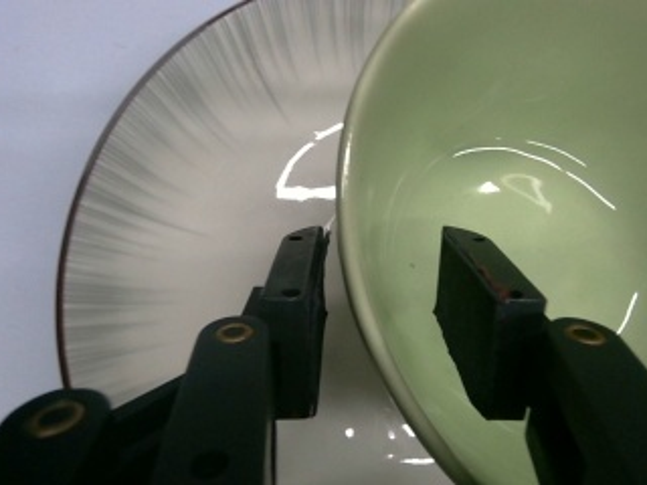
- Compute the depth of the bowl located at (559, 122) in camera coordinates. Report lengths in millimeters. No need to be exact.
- 128 mm.
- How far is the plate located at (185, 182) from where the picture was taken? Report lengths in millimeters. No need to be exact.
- 127 mm.
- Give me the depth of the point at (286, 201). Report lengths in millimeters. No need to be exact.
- 136 mm.
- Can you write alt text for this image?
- Dark gripper fingers on either side of a green bowl's rim, above a grey-streaked plate.
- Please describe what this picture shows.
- A black gripper straddles the rim of a pale green bowl, with a light plate that has grey streaks around its edge beneath it on a pale surface.
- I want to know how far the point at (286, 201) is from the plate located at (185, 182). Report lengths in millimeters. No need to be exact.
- 30 mm.
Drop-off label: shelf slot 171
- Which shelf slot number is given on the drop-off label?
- The label gives shelf slot 171.
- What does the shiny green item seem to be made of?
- Glazed ceramic
